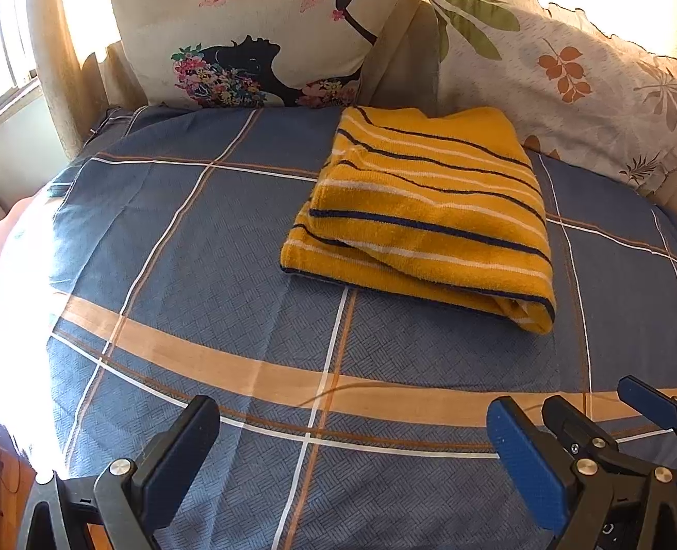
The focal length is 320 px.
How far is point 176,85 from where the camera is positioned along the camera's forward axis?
1.109ft

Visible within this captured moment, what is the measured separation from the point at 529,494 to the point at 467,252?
0.610 feet

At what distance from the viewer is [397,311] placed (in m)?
0.235

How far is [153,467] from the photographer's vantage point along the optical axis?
62 millimetres

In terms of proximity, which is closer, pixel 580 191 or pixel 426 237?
pixel 426 237

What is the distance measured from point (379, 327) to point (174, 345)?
0.158m

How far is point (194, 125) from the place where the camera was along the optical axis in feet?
1.189

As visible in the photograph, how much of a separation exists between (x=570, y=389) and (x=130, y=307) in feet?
1.261

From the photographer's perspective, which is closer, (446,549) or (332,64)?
(446,549)

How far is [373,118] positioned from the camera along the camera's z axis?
34.1 cm

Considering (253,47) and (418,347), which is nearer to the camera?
(418,347)

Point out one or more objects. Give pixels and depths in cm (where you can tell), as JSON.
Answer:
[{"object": "towel", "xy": [428, 211]}, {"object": "bed", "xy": [201, 267], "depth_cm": 25.4}, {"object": "pillows", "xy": [577, 77], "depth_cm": 24.9}]

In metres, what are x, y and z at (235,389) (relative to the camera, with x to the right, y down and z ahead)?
(-0.072, 0.078, 0.202)

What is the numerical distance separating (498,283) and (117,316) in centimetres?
31.6

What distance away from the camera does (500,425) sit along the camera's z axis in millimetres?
86

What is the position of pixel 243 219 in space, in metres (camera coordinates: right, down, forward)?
(-0.088, -0.052, 0.282)

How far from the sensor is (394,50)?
1.171 ft

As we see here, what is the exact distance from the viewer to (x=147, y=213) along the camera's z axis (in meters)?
0.295
